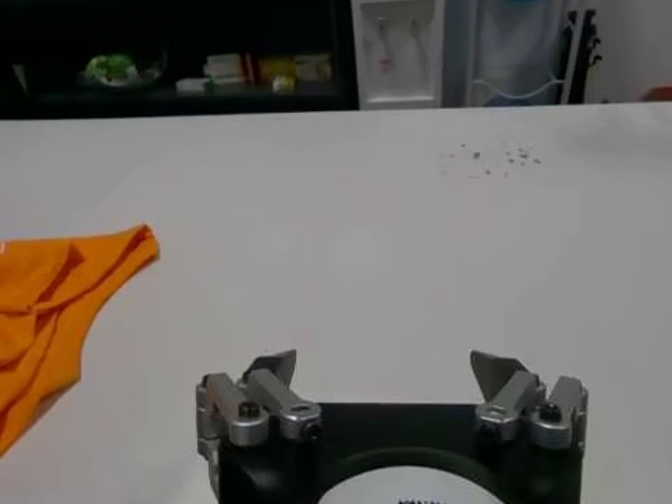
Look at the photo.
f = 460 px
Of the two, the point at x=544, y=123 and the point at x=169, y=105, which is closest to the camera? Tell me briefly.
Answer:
The point at x=544, y=123 is closer.
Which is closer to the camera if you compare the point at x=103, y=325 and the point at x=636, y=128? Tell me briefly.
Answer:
Closer: the point at x=103, y=325
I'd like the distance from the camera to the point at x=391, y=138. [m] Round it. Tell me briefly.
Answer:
Depth: 0.61 m.
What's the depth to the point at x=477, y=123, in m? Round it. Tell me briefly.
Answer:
Its depth is about 0.62 m.
